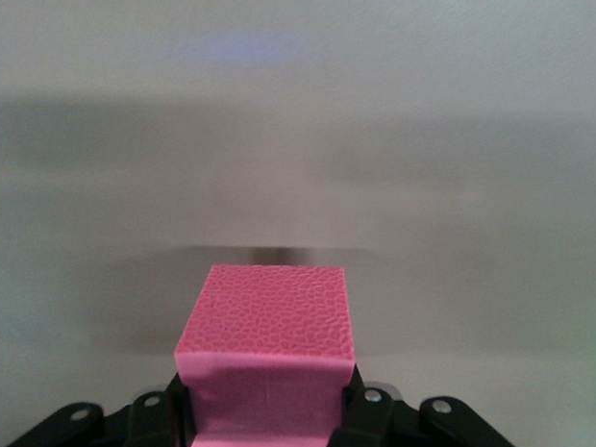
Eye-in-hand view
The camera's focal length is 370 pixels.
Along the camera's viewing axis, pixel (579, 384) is 0.252 metres out.
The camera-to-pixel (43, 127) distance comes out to 0.169 metres.
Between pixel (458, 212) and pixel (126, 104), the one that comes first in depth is pixel (126, 104).
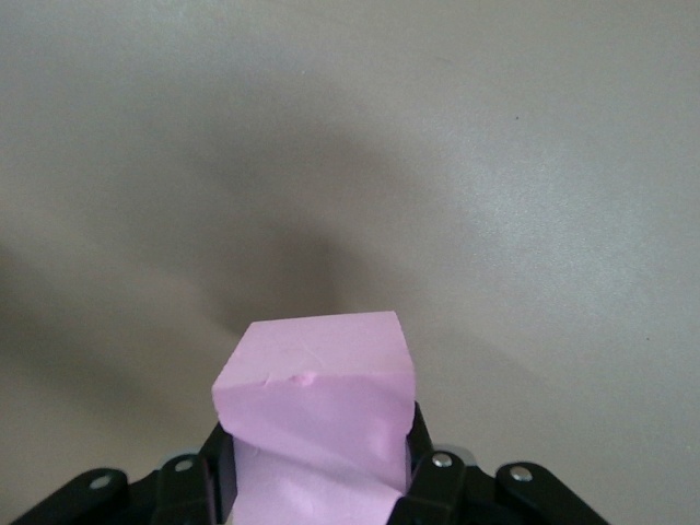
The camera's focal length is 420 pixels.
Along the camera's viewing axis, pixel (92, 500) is 0.097 metres out.
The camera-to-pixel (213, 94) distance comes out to 0.244 metres.
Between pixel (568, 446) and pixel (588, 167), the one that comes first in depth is pixel (588, 167).
